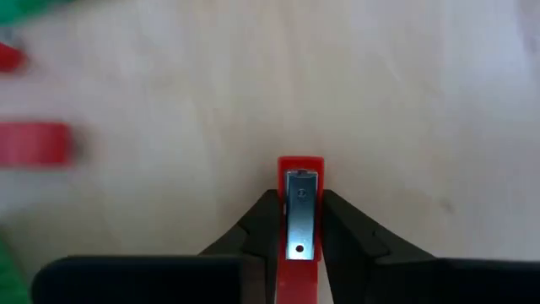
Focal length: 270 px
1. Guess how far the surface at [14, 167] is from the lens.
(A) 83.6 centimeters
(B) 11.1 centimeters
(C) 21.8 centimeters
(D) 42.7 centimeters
(B)
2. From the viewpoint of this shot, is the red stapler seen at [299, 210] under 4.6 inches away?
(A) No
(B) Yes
(B)
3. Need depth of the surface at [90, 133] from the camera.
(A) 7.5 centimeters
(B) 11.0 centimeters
(B)
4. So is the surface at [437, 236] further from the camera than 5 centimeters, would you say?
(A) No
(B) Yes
(B)
